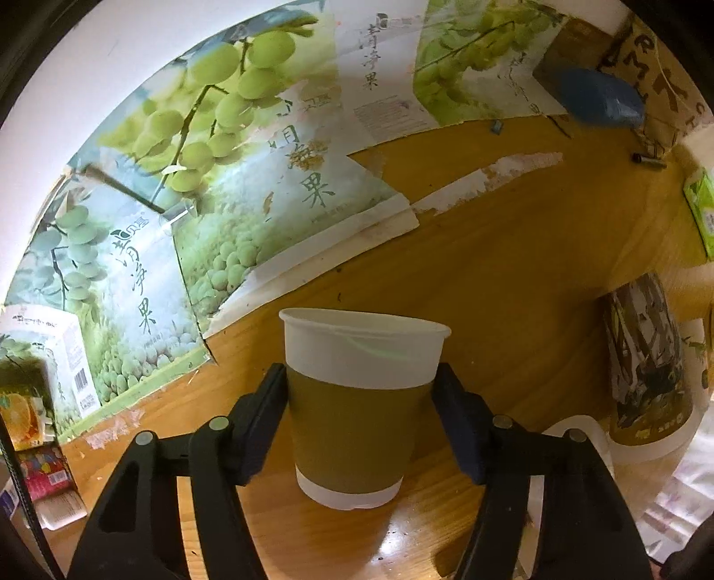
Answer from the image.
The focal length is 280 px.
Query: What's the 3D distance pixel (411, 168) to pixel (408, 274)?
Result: 7.2 centimetres.
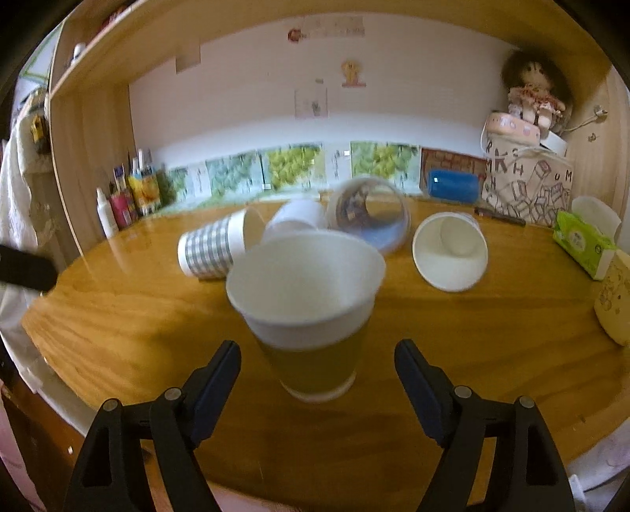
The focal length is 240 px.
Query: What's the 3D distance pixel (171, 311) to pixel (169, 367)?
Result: 7.3 centimetres.
